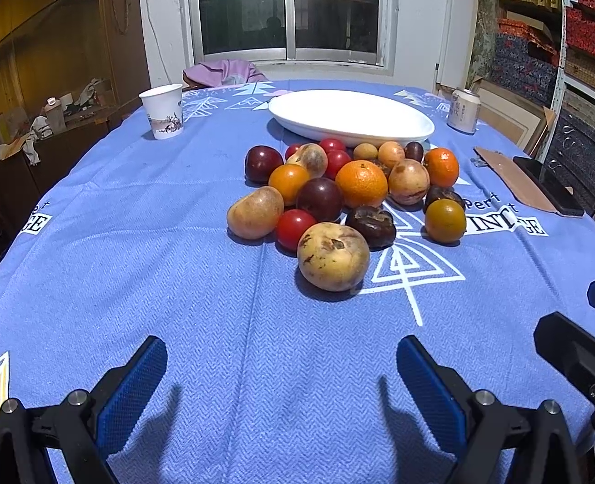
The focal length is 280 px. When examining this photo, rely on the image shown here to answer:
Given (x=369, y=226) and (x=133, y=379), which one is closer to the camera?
(x=133, y=379)

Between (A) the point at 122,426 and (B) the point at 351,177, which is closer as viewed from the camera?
(A) the point at 122,426

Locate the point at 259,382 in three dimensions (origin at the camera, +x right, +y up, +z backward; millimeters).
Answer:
(-19, -73, -132)

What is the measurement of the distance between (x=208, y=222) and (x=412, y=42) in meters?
1.70

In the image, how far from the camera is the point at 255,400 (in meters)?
0.12

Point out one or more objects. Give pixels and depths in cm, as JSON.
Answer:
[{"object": "empty white oval plate", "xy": [351, 116], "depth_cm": 45.1}, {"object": "blue tablecloth", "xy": [149, 280], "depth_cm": 18.1}, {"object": "tan spotted pear", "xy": [333, 257], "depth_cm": 16.2}, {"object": "paper cup", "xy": [163, 111], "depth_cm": 37.2}]

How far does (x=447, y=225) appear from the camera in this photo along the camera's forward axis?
0.20m

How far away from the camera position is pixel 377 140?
30.8 cm

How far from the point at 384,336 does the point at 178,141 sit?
1.293 feet

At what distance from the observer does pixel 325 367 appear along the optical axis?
0.14 m

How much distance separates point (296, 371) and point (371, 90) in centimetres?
74.2

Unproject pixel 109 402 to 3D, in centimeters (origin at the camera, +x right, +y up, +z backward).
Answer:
(-5.3, -4.5, -5.6)

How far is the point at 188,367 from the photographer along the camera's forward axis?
136 mm

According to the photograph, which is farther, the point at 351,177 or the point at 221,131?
the point at 221,131

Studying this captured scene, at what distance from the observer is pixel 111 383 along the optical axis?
6.5cm

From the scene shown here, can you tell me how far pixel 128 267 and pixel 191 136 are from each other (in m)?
0.28

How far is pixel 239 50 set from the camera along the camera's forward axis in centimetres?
134.8

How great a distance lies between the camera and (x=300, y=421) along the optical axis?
116 mm
